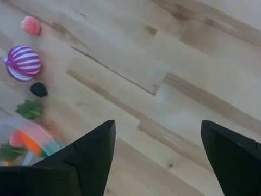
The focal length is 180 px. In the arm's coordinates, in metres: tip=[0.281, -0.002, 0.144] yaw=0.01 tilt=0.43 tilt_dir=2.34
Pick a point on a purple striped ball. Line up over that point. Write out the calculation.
Purple striped ball: at (24, 61)
Where the gripper would land: (186, 104)
Offset right in the picture ~ -0.245 m
Offset up in the picture ~ 0.065 m
Picture right, in the arm's axes = (cos(yaw), sin(yaw)) = (cos(0.01), sin(0.01)) = (1.000, 0.010)
Picture up, in the arm's axes = (-sin(yaw), cos(yaw)) = (-0.010, 1.000)
Move = offset right * picture right + offset up * picture up = -0.245 * (1.000, 0.010) + 0.065 * (-0.010, 1.000) = (-0.246, 0.063) m
Goal = tip + move = (0.281, -0.002) + (-0.246, 0.063) = (0.035, 0.061) m
Length of the move = sqrt((-0.246)**2 + 0.063**2) = 0.254 m
Lined up already (within 0.02 m)? 0.254 >= 0.02, so no
